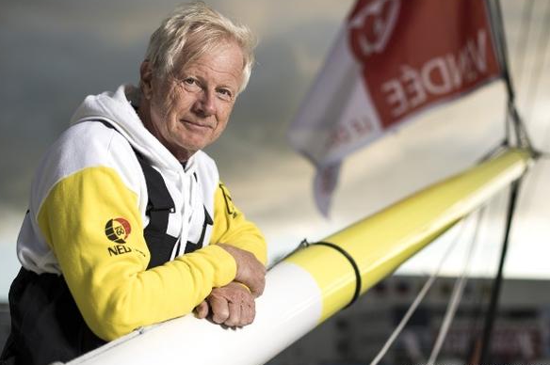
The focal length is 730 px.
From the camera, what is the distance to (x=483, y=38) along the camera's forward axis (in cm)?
485

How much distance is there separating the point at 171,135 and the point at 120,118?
94 mm

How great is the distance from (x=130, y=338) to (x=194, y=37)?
47 cm

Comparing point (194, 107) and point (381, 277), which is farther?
point (381, 277)

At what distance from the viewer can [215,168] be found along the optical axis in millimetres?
1459

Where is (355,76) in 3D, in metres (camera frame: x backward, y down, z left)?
(-5.43, -0.80, -0.60)

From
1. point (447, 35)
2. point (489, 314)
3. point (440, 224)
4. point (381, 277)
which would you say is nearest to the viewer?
point (381, 277)

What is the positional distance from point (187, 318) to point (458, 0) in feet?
14.8

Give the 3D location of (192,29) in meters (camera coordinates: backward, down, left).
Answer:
(-1.14, -0.24, 0.13)

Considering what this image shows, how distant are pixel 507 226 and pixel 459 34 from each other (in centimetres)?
163

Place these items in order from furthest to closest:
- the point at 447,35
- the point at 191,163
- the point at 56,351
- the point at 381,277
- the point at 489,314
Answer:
the point at 447,35, the point at 489,314, the point at 381,277, the point at 191,163, the point at 56,351

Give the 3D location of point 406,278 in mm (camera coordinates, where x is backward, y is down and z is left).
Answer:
(-54206, 7230, -9839)

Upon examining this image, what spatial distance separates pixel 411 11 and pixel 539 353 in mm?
36491

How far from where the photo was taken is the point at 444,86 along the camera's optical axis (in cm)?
506

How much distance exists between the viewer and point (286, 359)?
4841 cm

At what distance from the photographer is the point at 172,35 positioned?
1.13 meters

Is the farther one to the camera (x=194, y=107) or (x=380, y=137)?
(x=380, y=137)

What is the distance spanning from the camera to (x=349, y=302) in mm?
1696

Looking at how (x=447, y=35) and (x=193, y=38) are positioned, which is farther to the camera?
(x=447, y=35)

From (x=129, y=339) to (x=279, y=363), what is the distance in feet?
156

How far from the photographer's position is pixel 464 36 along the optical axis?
5.01 meters

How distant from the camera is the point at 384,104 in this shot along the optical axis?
526 cm

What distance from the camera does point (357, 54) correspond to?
5.45 m
